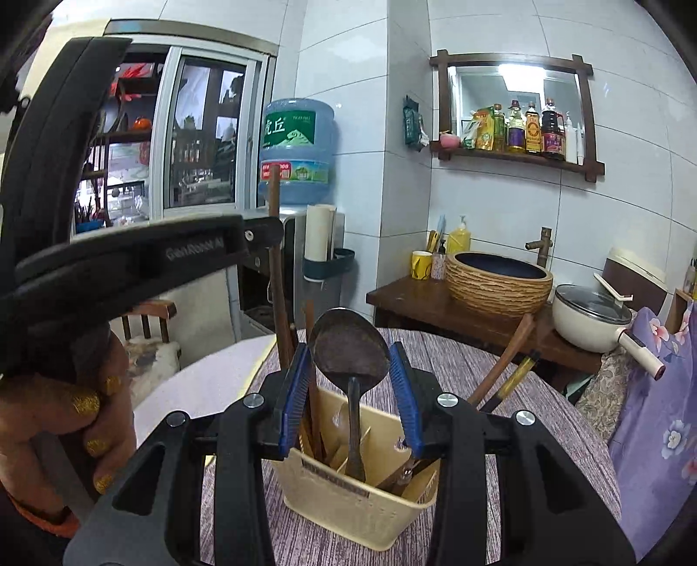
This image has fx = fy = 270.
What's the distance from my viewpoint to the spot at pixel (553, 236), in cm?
82.6cm
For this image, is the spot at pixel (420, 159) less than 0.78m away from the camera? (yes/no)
no
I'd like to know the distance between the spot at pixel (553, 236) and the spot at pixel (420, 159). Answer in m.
0.637m
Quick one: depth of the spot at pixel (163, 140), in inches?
26.3in
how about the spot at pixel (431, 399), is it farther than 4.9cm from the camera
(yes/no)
yes
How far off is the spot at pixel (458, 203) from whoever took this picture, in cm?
106.7cm
